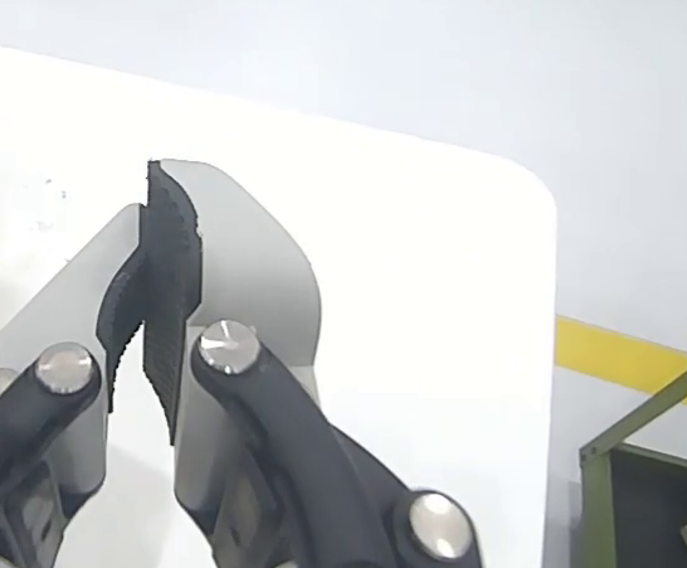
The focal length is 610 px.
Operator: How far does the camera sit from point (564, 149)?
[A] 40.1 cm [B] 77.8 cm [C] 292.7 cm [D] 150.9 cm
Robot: [D]
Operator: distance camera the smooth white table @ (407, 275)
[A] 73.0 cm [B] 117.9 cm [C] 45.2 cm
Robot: [C]
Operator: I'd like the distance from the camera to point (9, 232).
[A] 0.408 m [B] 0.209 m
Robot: [A]
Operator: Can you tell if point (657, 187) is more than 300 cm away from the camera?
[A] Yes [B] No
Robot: [B]
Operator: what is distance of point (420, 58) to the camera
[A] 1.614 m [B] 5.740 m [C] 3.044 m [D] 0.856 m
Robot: [A]
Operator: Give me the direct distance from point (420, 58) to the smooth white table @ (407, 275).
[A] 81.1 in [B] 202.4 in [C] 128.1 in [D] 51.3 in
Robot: [D]
